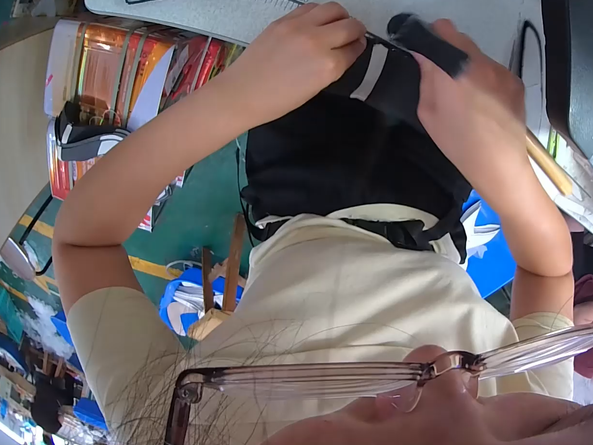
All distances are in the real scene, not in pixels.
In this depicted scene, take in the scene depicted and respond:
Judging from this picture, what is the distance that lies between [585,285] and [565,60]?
1.344m

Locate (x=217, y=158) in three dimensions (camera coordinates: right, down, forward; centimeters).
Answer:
(-31.5, -24.2, 111.7)

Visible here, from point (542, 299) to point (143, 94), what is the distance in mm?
708

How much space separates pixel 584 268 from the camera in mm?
872

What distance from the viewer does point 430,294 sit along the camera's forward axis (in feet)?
0.690

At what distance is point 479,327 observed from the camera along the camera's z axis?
0.198 metres

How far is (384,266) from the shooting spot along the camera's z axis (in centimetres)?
23.1

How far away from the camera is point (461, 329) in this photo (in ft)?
0.651

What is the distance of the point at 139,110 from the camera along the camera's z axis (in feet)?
1.674

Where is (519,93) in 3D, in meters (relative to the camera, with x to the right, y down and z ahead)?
(0.153, -0.096, 0.152)

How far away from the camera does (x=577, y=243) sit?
0.826 meters

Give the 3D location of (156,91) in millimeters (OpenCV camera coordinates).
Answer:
(-284, -244, 488)

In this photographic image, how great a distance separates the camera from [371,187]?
1.108ft

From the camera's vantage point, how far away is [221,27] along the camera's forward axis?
23.4 cm
